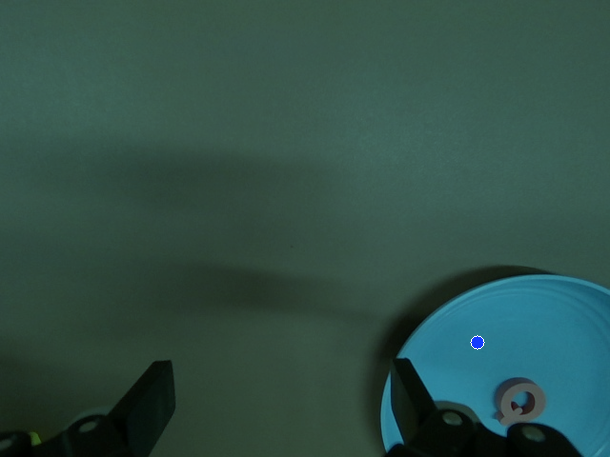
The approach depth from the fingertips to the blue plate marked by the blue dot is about 9.1cm.
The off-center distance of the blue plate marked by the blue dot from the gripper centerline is 13.2cm right.
